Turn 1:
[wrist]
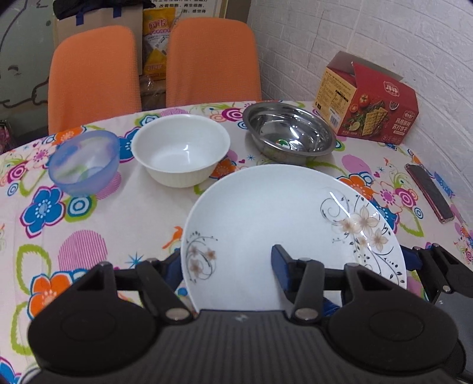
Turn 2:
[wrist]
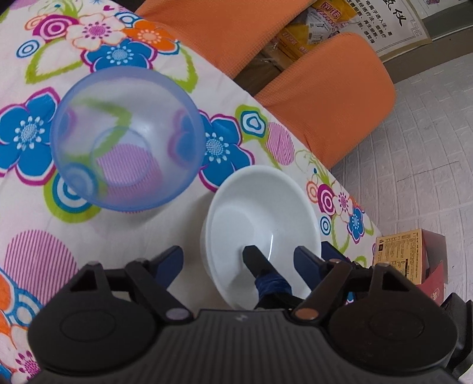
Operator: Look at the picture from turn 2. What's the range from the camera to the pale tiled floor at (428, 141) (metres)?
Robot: 0.590 meters
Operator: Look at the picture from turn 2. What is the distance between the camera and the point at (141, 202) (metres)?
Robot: 0.114 meters
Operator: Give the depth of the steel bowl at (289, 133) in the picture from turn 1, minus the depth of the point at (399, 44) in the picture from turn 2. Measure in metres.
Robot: -0.326 meters
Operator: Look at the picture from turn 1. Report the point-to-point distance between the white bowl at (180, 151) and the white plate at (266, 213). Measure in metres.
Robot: 0.175 meters
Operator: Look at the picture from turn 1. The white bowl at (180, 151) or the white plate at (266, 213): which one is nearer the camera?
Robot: The white plate
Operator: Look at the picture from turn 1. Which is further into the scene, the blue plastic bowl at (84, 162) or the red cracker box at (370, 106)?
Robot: The red cracker box
